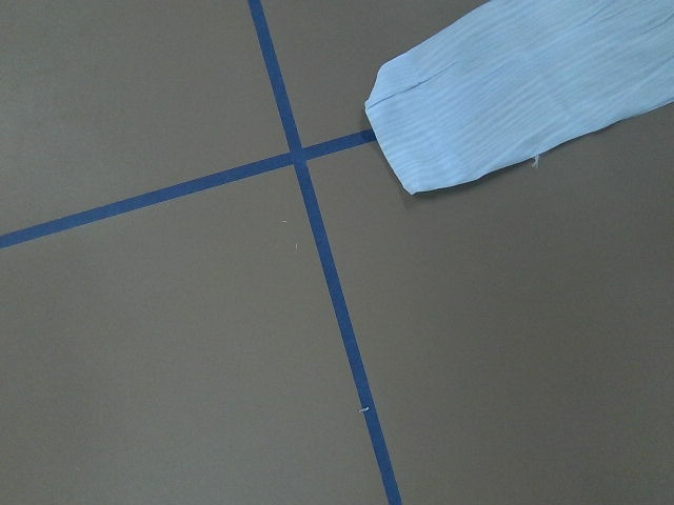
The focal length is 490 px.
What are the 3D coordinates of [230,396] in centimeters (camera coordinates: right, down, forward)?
(-8.4, 11.0, 38.3)

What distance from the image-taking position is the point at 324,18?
1.261ft

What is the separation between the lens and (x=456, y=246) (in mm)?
379

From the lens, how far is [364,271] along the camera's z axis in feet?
1.250

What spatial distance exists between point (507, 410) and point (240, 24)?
366 millimetres

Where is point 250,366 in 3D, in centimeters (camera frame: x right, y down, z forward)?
(-6.8, 8.7, 38.3)

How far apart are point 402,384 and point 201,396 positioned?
0.157 meters

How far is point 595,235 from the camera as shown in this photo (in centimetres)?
37.5

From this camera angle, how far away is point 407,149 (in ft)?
1.241

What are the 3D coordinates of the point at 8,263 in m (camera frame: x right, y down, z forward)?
(-0.263, 0.007, 0.391)

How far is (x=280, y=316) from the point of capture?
15.06 inches

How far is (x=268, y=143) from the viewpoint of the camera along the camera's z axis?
15.14 inches

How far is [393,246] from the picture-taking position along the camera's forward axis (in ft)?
1.248

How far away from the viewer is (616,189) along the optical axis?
1.230ft

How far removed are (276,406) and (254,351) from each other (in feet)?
0.150

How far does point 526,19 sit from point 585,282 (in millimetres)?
208

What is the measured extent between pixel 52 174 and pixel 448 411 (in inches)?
14.33

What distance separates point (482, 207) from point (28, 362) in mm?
379
